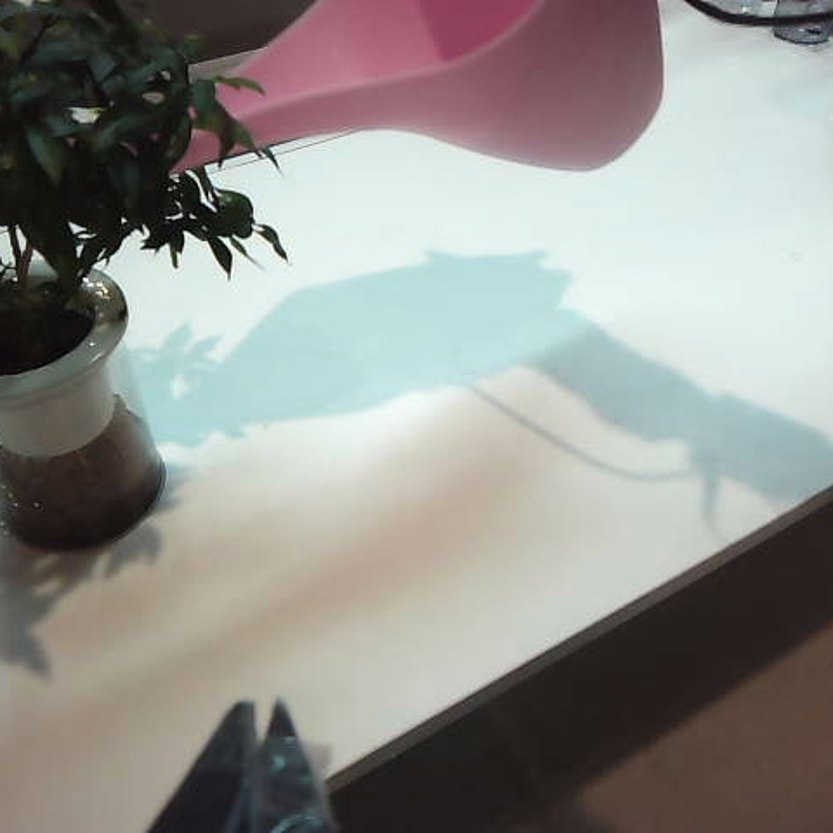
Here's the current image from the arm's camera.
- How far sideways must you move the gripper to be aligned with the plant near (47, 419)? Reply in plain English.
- The lateral move that lines the hand up with the plant near (47, 419) is 14.4 centimeters to the left.
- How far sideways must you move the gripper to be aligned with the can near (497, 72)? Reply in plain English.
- The lateral move that lines the hand up with the can near (497, 72) is 8.3 centimeters to the right.
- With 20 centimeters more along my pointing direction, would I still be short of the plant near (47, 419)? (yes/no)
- Yes
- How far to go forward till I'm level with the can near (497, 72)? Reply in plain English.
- Depth-wise, along the approach, the can near (497, 72) lies in front of the fingers by 35.2 centimeters.
